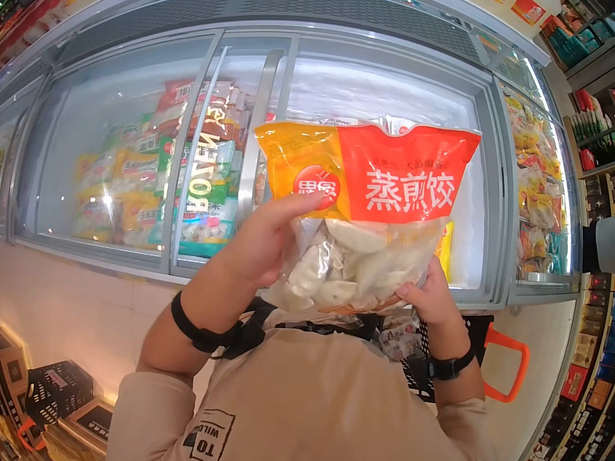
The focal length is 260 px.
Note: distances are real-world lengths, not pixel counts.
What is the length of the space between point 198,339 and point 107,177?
2.625 ft

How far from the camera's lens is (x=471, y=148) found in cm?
22.1

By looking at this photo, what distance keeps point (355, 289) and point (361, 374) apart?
0.369ft

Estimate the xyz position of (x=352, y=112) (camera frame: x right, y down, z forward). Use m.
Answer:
(0.172, -0.444, 0.881)

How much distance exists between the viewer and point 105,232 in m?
0.71

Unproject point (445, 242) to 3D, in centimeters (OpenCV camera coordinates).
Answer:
(45.5, 3.4, 75.6)

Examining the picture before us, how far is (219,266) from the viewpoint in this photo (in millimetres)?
240

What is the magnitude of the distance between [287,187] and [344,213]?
0.197 ft

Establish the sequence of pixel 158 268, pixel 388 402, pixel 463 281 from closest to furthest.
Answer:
pixel 388 402 < pixel 158 268 < pixel 463 281

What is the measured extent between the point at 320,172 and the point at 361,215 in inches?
2.25

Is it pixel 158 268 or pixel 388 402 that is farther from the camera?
pixel 158 268

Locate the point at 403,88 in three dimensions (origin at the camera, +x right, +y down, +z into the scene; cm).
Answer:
(31.3, -46.5, 70.0)

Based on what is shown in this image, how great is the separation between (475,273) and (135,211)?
1138 millimetres

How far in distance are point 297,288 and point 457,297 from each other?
22.43 inches

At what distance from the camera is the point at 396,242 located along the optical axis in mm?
238

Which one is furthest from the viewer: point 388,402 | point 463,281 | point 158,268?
point 463,281

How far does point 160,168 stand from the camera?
2.288ft

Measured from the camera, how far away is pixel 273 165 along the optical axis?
244 millimetres

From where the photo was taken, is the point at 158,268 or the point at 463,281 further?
the point at 463,281

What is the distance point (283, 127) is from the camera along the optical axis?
9.13 inches

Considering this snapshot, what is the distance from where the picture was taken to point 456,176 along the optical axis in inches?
9.44

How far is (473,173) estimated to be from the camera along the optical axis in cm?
65.4
